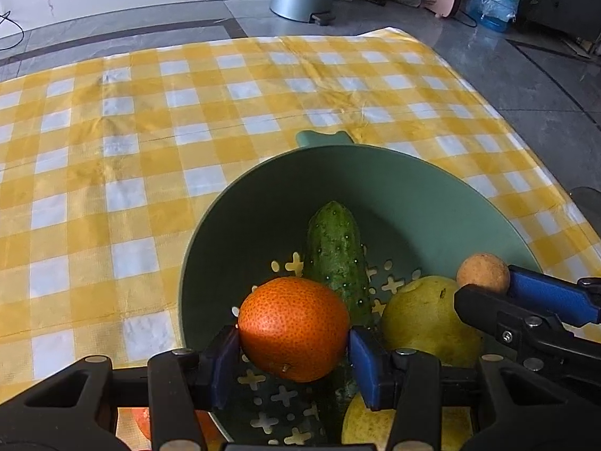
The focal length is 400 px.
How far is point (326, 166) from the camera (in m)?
0.224
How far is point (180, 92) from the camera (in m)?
0.349
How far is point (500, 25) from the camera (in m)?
1.856
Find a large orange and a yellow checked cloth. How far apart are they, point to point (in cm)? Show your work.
Large orange: pixel (294, 323), depth ≈ 13.9 cm
Yellow checked cloth: pixel (37, 208), depth ≈ 24.9 cm
Difference across the image ≈ 20.0 cm
Depth difference = 24.9 - 13.9 = 11.0 cm
Distance = √(difference across the image² + depth difference²) = √(20.0² + 11.0²) = 22.8 cm
